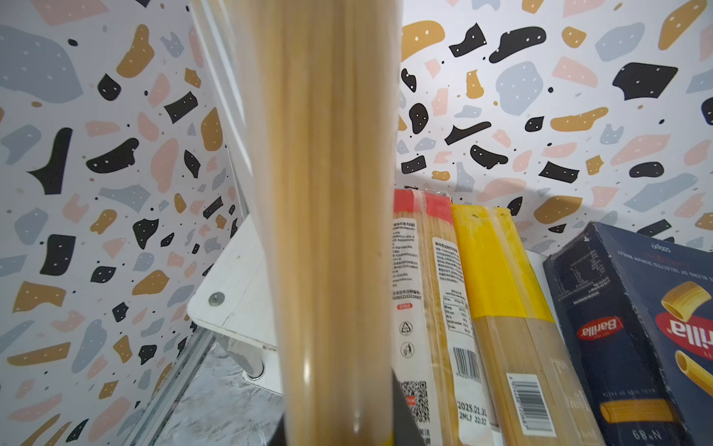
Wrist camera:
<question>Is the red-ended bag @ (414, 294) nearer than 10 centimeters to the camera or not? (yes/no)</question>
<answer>No</answer>
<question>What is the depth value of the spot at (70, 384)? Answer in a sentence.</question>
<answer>It's roughly 32.4 centimeters from the lens.</answer>
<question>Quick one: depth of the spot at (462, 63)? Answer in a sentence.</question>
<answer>I'd estimate 31.9 centimeters.</answer>
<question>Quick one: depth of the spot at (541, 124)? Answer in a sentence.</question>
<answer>The camera is 34.2 centimeters from the spot at (541, 124).</answer>
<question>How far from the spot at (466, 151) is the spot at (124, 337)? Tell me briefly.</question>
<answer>59.5 centimeters or so.</answer>
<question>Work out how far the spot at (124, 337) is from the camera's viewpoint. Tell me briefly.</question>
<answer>38.5 centimeters from the camera.</answer>
